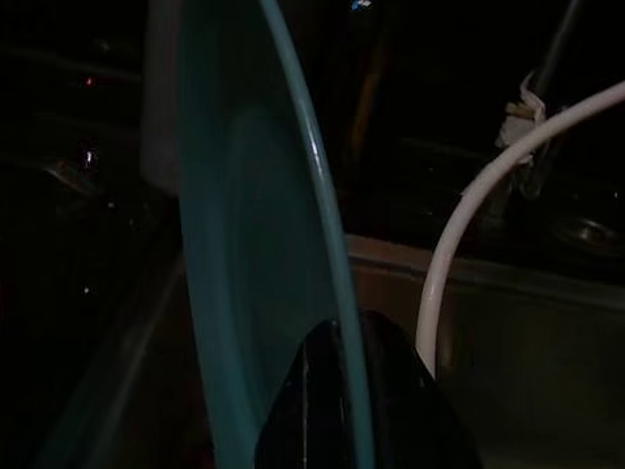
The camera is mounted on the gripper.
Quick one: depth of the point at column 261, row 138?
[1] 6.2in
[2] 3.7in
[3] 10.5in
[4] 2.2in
1
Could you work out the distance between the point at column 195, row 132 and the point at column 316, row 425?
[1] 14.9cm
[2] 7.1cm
1
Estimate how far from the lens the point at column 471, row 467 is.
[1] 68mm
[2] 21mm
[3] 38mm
1
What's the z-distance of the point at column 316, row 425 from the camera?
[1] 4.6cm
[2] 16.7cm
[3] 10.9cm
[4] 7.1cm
4
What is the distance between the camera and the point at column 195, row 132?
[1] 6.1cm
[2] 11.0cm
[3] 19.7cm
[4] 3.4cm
3
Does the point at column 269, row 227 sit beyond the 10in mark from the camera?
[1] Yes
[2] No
2
